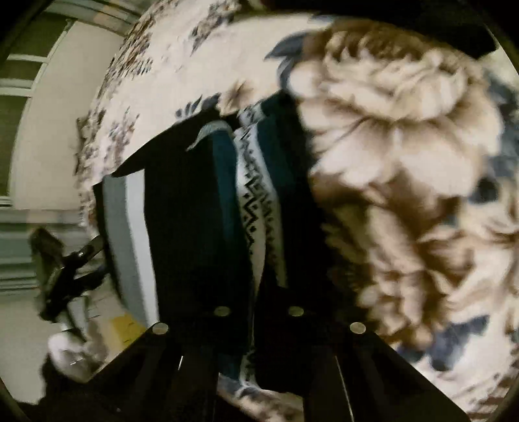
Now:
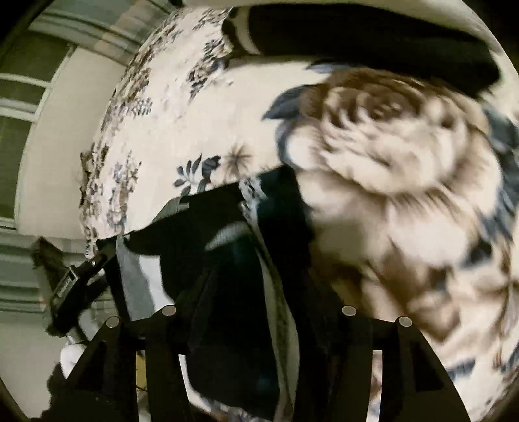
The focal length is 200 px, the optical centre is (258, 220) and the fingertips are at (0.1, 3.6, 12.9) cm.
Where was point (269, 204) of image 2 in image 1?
[269, 126]
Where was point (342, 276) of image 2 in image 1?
[347, 200]
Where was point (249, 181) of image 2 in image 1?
[249, 107]
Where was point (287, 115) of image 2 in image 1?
[290, 53]
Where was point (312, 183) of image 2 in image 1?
[314, 109]
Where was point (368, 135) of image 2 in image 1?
[371, 69]
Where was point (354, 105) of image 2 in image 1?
[357, 45]
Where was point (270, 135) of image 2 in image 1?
[272, 71]
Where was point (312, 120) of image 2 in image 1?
[315, 57]
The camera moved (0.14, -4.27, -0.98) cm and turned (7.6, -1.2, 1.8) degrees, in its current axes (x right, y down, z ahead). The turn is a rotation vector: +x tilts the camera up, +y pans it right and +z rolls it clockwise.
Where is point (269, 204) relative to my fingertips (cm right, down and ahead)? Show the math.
Match in image 1: (269, 126)
Lens distortion: too large to triangulate
Estimated depth ≈ 16.7 cm
Right of the camera = (x - centre x) × depth / focal length = (269 - 258) × 16.7 / 200 = 0.9 cm
Down from the camera = (y - centre y) × depth / focal length = (204 - 220) × 16.7 / 200 = -1.3 cm
From the fingertips = (right, down, depth) - fingertips = (0.9, -1.3, 16.7) - (0.1, 3.6, 12.9) = (0.8, -4.9, 3.8) cm
Is that point where the fingertips would close? no
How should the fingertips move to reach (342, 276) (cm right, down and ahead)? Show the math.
Match in image 1: (347, 200)
Lens distortion: too large to triangulate
Estimated depth ≈ 14.5 cm
Right of the camera ≈ 6.7 cm
Down from the camera ≈ 4.4 cm
From the fingertips = (right, down, depth) - fingertips = (6.7, 4.4, 14.5) - (0.1, 3.6, 12.9) = (6.6, 0.8, 1.6) cm
Is that point where the fingertips would close? no
